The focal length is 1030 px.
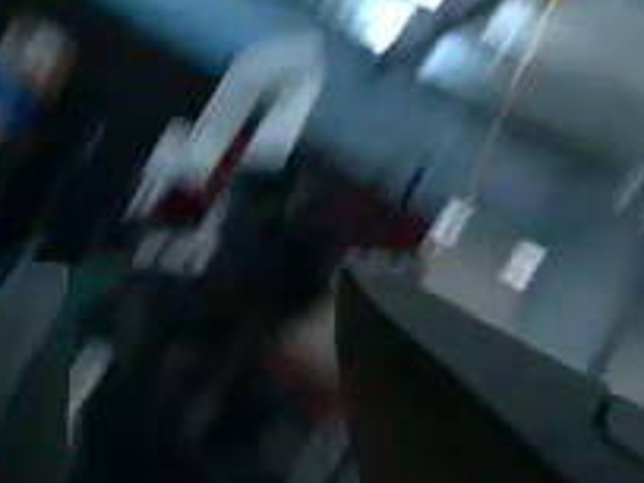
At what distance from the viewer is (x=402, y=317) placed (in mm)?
94

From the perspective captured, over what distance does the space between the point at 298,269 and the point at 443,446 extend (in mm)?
600

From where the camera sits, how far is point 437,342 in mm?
89

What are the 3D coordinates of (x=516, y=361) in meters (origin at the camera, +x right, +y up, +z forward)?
(0.015, -0.009, 0.086)

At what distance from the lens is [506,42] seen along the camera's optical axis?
3.73 m

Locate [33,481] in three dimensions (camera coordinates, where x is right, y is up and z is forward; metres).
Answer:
(-0.023, -0.019, 0.082)

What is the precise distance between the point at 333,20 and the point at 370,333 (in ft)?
12.33

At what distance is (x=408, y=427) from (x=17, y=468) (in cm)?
3.4

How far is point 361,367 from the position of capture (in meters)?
0.10

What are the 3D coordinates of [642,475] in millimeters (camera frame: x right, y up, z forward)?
(19, -14, 69)

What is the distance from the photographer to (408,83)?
3.87 metres

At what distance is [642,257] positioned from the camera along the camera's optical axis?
4064 mm

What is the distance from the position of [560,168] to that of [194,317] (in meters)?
3.45

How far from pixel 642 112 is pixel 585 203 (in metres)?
0.39

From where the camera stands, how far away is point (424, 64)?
12.599 ft

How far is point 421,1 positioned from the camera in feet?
12.18

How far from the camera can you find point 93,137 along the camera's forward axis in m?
3.23
